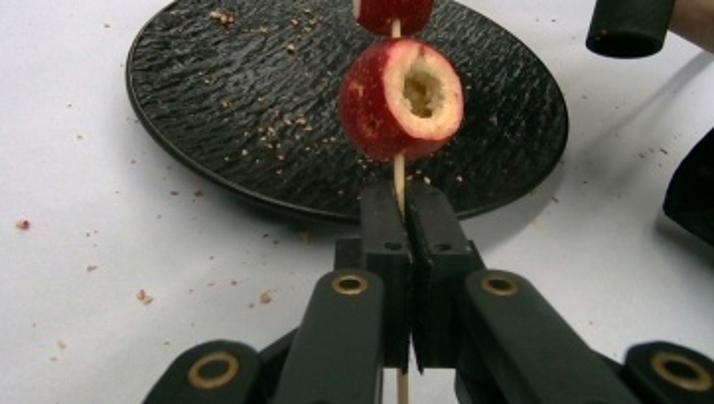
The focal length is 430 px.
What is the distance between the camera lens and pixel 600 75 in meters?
0.284

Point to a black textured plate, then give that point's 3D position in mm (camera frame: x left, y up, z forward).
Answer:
(233, 105), at (55, 43, 188)

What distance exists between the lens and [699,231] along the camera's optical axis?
0.565 feet

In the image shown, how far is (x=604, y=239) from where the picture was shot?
18.3 centimetres

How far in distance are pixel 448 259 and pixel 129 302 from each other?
10.9cm

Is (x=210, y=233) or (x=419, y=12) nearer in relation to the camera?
(x=419, y=12)

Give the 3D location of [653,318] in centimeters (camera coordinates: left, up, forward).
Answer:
(-11.1, -4.3, 16.0)

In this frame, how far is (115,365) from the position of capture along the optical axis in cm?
12.3

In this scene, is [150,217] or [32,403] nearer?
[32,403]

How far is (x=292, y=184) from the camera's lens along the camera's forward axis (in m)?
0.154

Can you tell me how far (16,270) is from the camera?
137 mm

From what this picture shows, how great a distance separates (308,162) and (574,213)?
0.120 meters

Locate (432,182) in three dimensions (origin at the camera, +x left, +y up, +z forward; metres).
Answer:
(-0.030, 0.008, 0.169)

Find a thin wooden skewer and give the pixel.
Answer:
(397, 168)

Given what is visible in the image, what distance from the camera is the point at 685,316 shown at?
0.162 m

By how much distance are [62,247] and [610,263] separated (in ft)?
0.678

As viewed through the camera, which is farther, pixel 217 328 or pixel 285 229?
pixel 285 229

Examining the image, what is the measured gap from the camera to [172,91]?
0.180 m

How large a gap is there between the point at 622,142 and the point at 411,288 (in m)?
0.210
